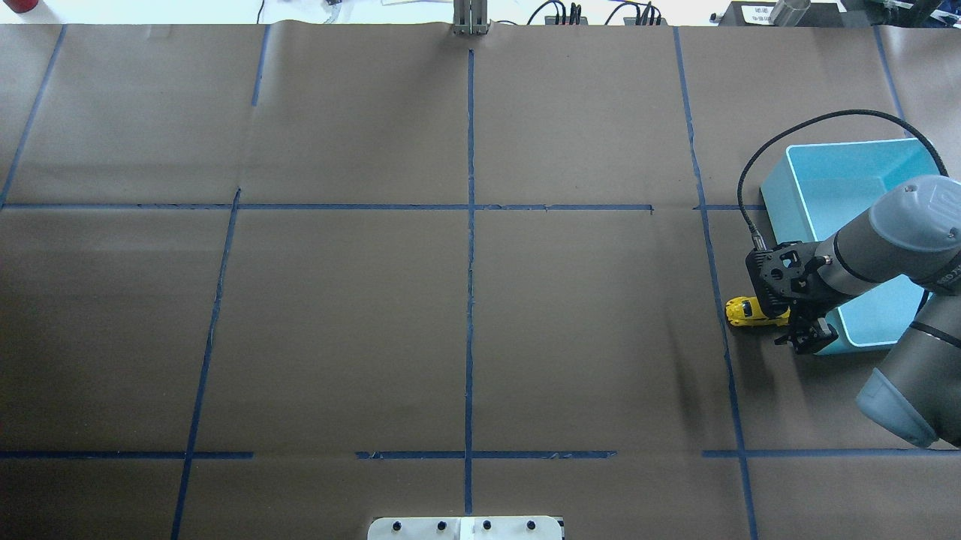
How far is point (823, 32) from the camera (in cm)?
103.9
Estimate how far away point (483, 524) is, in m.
0.708
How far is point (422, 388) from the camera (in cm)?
78.9
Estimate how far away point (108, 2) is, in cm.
119.0
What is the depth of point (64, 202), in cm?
89.4
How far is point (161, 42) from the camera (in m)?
1.023
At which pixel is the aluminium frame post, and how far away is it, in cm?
(470, 16), 99.3 cm
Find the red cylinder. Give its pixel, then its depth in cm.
(21, 6), 116.6 cm
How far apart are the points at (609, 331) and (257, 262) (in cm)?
57.7
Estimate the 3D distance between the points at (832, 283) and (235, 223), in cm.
87.5
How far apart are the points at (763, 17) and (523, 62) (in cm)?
52.8
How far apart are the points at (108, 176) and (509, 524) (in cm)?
87.2
